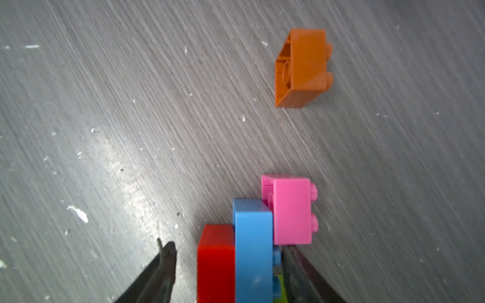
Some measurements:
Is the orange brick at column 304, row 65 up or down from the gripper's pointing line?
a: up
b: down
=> a
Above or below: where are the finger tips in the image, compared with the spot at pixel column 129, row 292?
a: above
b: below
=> a
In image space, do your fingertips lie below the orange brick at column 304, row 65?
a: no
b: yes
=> b
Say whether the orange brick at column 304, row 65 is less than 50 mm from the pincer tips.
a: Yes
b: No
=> b
